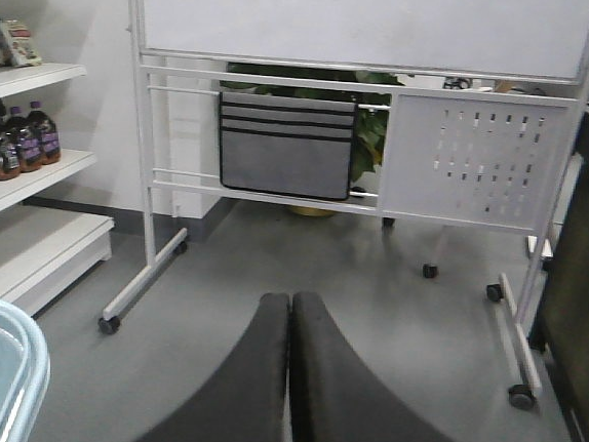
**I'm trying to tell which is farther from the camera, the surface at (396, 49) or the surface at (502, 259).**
The surface at (502, 259) is the farther one.

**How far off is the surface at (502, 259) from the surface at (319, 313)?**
Somewhere around 7.2 feet.

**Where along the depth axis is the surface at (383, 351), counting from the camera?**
About 5.1 feet.

